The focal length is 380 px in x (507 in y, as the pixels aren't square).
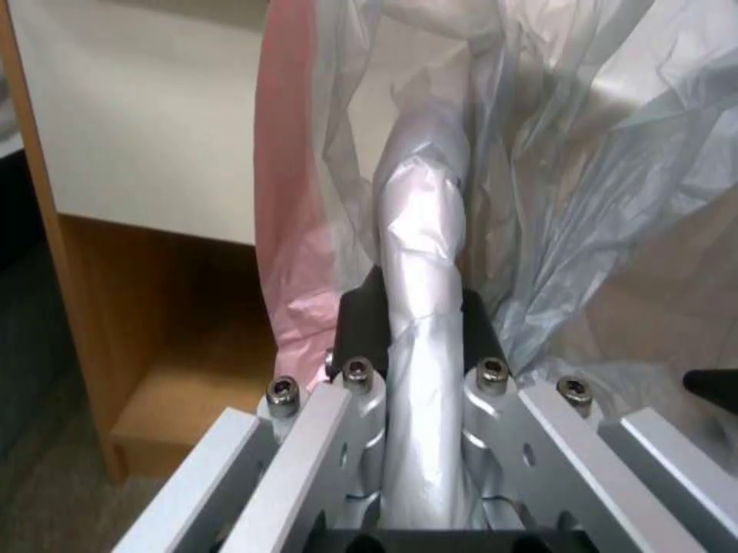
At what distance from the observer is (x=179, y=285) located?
56.3 centimetres

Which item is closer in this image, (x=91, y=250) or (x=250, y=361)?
(x=91, y=250)

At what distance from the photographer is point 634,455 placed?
76mm

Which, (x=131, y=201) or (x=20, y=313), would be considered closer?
(x=131, y=201)

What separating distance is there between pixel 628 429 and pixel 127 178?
34.9 cm

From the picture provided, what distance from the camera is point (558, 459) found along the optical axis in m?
0.07

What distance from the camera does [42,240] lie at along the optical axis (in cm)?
45.3

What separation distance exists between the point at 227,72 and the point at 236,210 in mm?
82

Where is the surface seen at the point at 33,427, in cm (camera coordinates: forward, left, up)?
(49.7, 44.9, -15.1)

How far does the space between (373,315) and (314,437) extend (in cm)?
4.7

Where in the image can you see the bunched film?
(423, 253)

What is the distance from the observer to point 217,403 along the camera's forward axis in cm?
48.2

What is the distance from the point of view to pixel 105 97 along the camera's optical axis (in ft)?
0.92

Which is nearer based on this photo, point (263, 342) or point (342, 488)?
point (342, 488)

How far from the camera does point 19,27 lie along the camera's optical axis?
0.869 feet

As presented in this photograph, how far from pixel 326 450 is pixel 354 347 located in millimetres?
37

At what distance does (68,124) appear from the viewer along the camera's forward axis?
29.0cm

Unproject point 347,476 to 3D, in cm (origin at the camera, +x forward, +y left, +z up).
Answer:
(8.6, 0.5, -3.5)
